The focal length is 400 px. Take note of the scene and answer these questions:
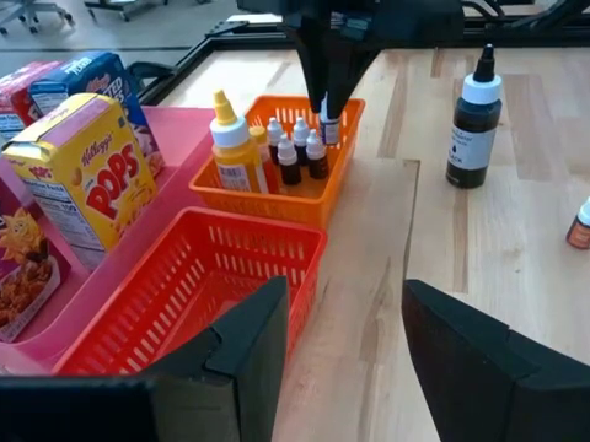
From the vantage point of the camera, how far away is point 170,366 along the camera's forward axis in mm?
61

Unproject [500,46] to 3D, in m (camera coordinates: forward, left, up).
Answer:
(0.549, -0.291, 0.247)

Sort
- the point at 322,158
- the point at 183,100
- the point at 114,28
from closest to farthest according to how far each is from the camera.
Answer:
the point at 322,158, the point at 183,100, the point at 114,28

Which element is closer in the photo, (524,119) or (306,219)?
(306,219)

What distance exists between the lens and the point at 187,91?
58.0cm

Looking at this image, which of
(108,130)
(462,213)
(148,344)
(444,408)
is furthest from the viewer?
(462,213)

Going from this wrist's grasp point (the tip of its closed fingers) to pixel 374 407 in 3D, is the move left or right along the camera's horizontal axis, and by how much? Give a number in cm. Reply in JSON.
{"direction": "right", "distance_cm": 3.2}

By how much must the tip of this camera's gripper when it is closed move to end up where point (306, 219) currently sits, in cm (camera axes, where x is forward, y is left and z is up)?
(18.5, 0.5, 2.2)

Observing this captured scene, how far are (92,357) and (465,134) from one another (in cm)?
30.9

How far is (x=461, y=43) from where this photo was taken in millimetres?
561

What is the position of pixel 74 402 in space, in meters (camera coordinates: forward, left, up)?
(0.036, 0.020, -0.016)

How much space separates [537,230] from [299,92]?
1.126 feet

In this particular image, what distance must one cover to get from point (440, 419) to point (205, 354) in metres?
0.052

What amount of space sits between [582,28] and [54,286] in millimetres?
686

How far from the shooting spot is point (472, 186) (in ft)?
1.147

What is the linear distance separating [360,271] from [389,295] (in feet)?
0.097

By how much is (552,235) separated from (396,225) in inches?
4.73

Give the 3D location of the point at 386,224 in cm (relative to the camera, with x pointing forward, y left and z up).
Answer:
(33.5, -7.8, -0.3)

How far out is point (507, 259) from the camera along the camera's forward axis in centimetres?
29.1

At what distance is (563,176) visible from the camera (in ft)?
1.135

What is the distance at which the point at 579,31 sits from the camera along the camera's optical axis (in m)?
0.514

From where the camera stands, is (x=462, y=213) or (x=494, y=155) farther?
(x=494, y=155)

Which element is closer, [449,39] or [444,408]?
[444,408]

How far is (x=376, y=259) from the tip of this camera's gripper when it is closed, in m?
0.208

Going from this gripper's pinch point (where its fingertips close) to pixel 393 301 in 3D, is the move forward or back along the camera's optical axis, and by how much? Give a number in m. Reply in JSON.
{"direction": "forward", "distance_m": 0.171}

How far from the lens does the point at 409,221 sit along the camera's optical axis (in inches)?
13.15

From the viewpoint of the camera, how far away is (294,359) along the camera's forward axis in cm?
26.0
